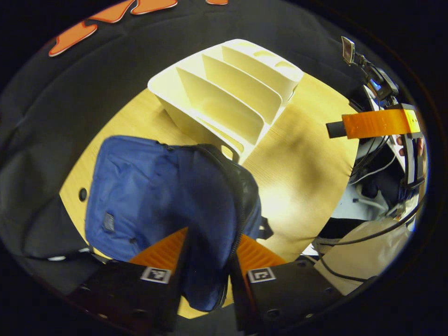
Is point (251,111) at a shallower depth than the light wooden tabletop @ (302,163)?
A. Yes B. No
A
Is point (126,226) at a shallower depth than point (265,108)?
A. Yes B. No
A
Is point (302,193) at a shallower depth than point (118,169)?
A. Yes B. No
B
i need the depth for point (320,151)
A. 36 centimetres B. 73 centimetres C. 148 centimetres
A
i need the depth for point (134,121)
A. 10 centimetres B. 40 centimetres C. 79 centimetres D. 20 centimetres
B
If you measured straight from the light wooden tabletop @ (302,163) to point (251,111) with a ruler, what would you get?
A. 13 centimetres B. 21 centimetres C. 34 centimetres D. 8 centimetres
B
